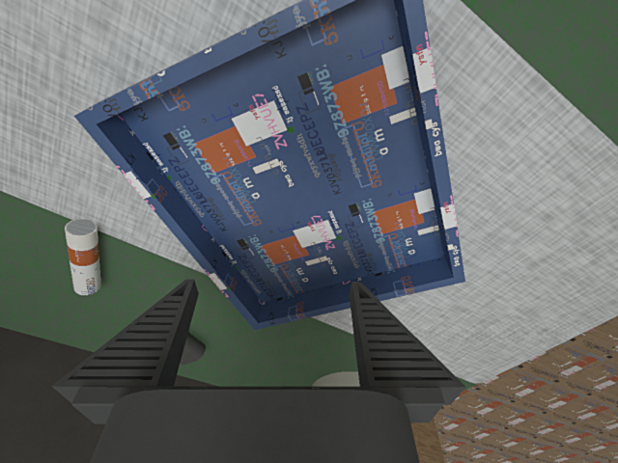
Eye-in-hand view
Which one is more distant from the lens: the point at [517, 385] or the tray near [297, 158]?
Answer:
point at [517, 385]
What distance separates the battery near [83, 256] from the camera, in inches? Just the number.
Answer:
9.0
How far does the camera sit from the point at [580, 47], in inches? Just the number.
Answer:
6.2
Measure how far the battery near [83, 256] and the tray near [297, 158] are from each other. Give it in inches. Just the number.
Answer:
6.7
